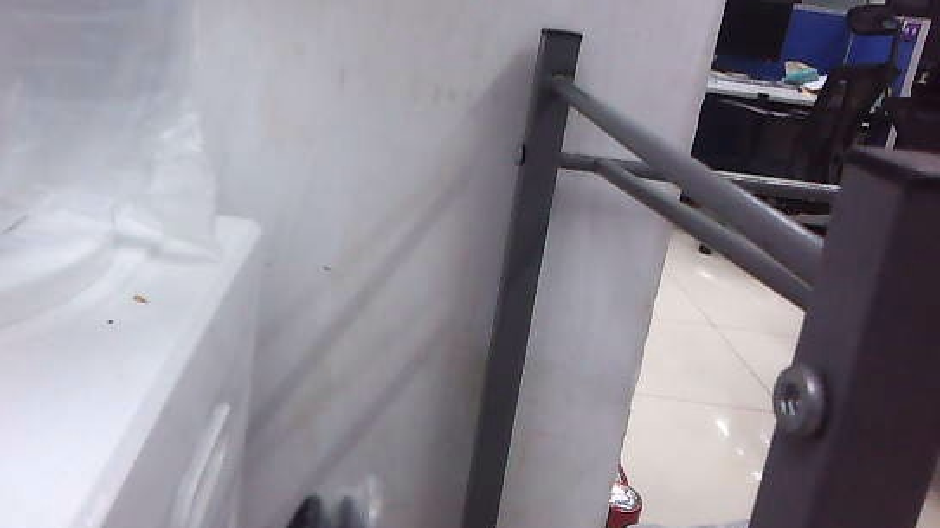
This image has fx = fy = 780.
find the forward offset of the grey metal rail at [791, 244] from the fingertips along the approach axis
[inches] 3.1 in
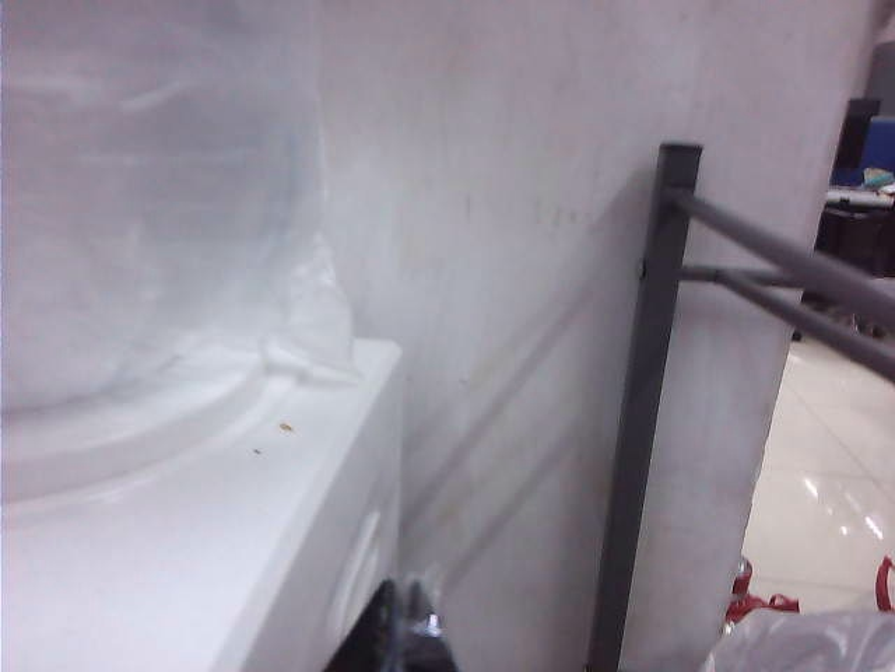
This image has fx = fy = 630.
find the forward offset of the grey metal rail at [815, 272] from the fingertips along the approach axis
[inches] 4.2 in
